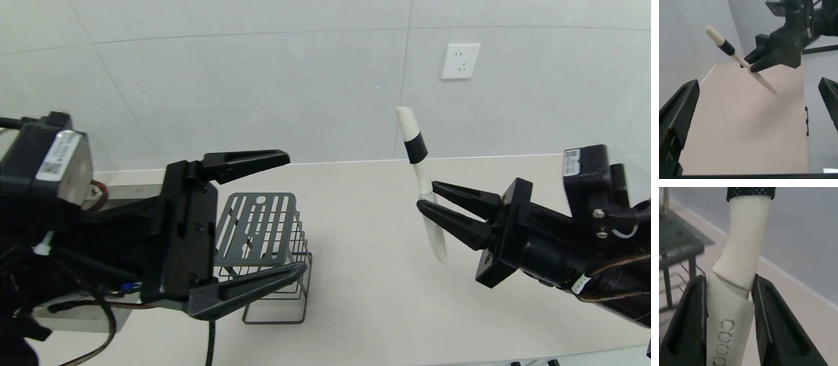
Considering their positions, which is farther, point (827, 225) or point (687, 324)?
point (827, 225)

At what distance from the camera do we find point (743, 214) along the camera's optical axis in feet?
0.370

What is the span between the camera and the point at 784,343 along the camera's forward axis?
0.286ft

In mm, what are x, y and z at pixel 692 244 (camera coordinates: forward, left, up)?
(358, 87, 51)

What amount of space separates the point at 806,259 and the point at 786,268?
0.269ft

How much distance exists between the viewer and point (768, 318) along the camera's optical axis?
9.4 centimetres

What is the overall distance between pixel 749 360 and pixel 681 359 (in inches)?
17.39

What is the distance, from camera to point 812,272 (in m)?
0.733

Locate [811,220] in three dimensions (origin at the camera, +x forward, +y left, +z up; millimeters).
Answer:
(690, -170, 155)

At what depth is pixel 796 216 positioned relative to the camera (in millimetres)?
719

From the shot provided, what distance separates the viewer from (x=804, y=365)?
0.078 meters

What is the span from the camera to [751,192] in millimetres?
111

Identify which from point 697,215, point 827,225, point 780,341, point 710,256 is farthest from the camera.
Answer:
point 697,215

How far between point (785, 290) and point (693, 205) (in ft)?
2.144

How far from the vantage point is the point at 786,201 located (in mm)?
728

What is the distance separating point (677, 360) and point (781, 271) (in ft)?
2.495

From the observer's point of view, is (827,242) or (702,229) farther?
(702,229)

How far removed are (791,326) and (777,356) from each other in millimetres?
15

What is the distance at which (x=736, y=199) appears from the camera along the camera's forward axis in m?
0.113

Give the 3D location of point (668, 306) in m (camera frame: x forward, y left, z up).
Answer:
(0.519, 0.186, -0.068)

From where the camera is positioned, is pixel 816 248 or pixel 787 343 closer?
pixel 787 343

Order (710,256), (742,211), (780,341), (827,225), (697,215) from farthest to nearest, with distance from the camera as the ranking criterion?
(697,215), (710,256), (827,225), (742,211), (780,341)

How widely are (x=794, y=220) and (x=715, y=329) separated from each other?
0.659 m
